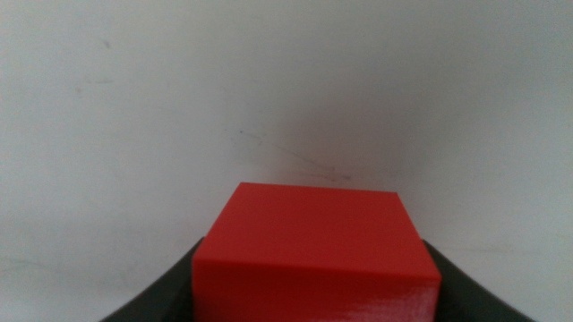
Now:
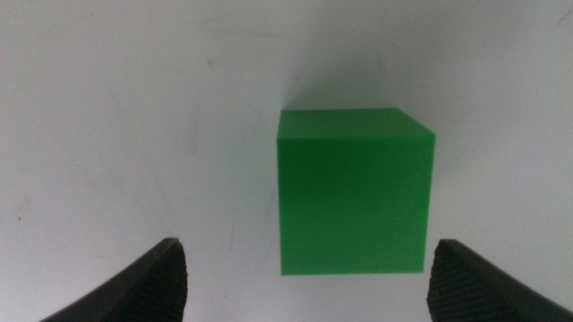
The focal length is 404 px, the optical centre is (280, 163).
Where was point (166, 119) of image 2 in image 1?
out of view
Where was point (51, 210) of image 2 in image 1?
out of view
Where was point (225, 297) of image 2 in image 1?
out of view
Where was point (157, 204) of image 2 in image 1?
out of view
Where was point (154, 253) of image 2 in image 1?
on the gripper
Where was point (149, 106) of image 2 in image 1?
out of view
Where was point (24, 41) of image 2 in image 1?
out of view
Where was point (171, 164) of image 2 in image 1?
out of view
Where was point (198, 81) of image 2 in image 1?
out of view
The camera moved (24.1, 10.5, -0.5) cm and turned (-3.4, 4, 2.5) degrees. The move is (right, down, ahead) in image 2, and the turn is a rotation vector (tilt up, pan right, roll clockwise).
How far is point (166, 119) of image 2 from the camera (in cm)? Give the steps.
Same point in image 1: out of view, so can't triangulate
Depth by eye ≈ 16.9 cm
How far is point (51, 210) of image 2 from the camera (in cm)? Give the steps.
Same point in image 1: out of view, so can't triangulate
Depth by eye ≈ 18.1 cm
